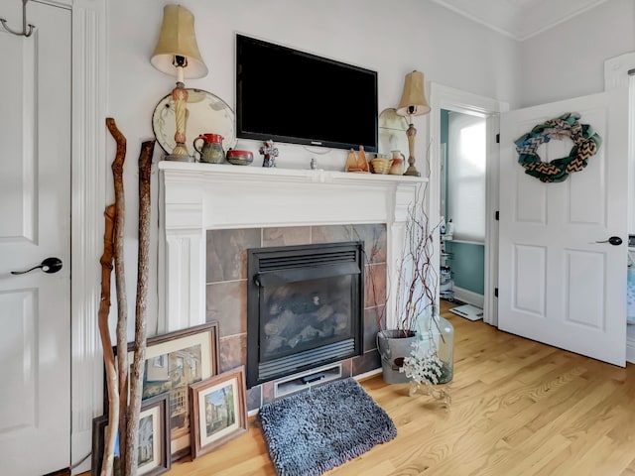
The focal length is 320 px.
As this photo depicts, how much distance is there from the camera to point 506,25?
2881 mm

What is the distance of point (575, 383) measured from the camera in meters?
2.12

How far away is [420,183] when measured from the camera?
7.88 ft

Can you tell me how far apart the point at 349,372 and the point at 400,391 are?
1.13 feet

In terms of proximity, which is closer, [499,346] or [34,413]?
[34,413]

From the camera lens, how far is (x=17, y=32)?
1324 millimetres

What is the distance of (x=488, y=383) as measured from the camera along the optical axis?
2123 millimetres

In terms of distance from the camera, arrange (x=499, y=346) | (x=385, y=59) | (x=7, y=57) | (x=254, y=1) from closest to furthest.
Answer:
(x=7, y=57)
(x=254, y=1)
(x=385, y=59)
(x=499, y=346)

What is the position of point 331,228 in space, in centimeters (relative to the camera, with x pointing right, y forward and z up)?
(9, 203, 6)

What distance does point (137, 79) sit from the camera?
1518 millimetres

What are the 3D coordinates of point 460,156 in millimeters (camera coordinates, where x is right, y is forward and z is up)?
(1817, 4000, 1038)

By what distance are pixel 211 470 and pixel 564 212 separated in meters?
3.04

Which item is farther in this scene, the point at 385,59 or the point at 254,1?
the point at 385,59

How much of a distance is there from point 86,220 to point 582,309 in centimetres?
342

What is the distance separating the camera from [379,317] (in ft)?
7.36

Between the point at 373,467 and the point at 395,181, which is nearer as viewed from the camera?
the point at 373,467

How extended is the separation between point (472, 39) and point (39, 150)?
3153 mm

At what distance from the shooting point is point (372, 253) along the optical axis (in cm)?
219

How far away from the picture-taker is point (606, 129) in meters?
2.38

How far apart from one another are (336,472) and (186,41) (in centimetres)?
206

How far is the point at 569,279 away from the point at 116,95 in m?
3.37

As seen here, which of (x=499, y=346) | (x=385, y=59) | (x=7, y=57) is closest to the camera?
(x=7, y=57)

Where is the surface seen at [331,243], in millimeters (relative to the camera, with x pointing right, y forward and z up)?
(92, 2027, -35)
